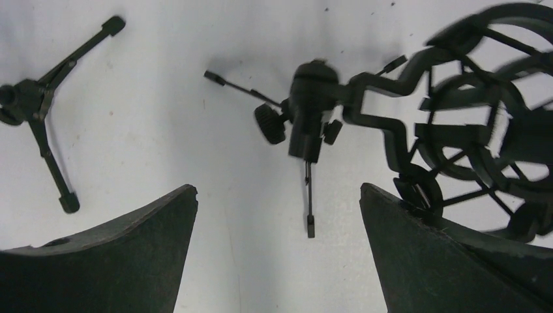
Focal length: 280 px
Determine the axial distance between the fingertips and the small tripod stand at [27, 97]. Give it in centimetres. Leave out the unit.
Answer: 13.6
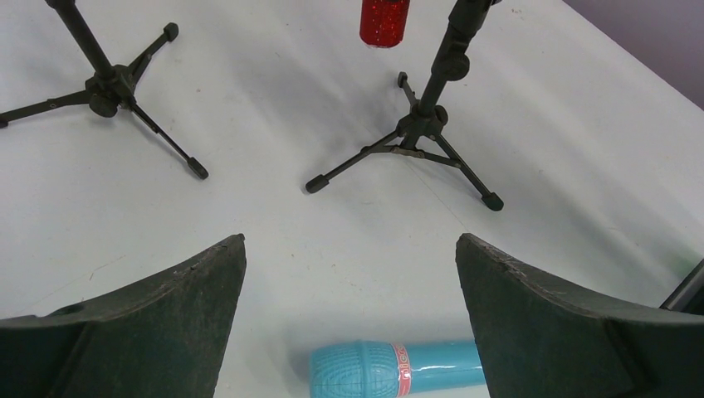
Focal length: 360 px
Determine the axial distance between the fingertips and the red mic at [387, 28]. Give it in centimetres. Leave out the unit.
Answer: 21.4
